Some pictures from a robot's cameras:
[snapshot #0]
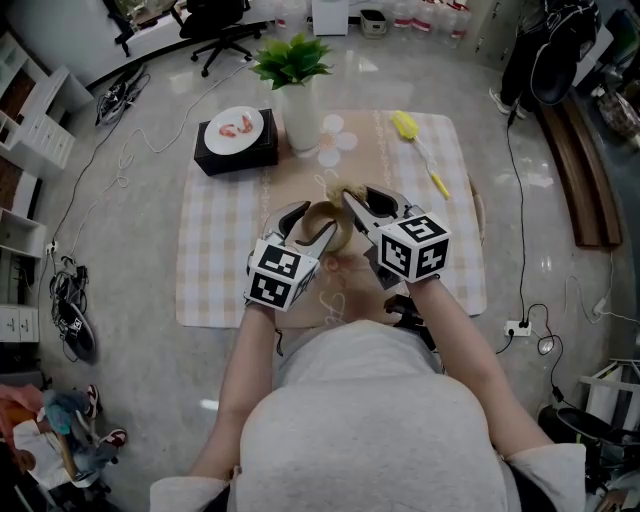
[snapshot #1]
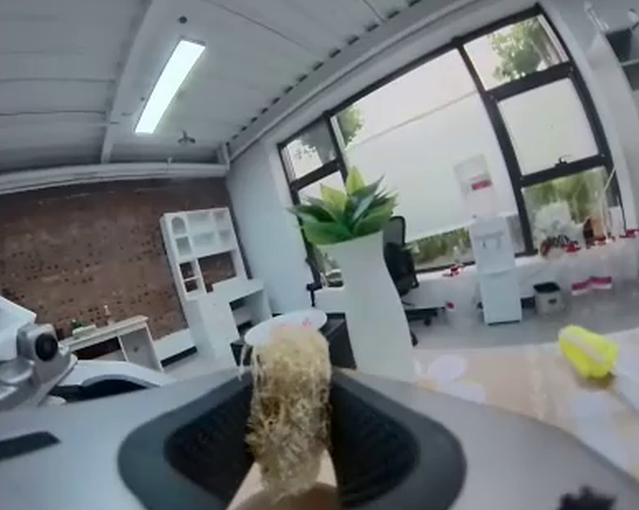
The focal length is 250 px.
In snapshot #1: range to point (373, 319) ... 0.33 meters
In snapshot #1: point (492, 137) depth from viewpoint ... 1.94 meters
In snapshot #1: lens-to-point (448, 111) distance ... 2.12 meters
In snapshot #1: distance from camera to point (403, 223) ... 2.25 meters
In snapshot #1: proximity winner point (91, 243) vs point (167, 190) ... point (91, 243)
